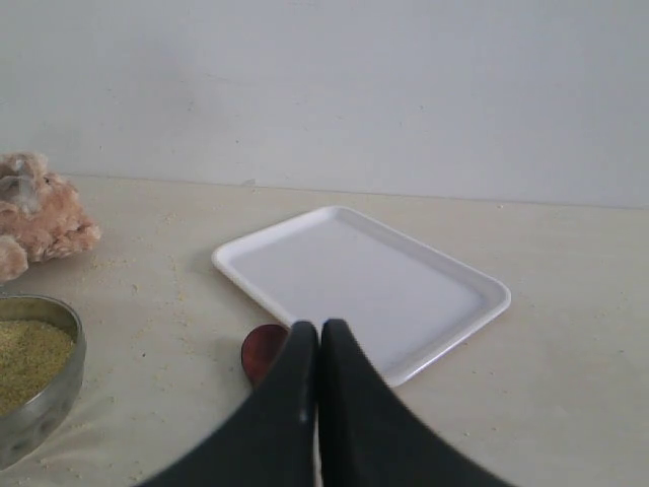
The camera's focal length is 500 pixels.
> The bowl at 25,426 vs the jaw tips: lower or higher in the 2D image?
Lower.
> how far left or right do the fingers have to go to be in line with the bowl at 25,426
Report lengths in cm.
Left 17.3cm.
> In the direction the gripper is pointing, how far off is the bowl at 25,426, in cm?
Around 13.8cm.
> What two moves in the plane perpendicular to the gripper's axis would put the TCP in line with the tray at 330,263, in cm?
Right 1.3cm, down 15.4cm.
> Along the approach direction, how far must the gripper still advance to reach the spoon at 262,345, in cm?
Around 23.3cm.
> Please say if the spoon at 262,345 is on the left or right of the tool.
Left.
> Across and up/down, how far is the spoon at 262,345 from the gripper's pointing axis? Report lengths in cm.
Left 4.4cm, down 15.5cm.
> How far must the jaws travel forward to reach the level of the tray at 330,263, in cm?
Around 38.1cm.
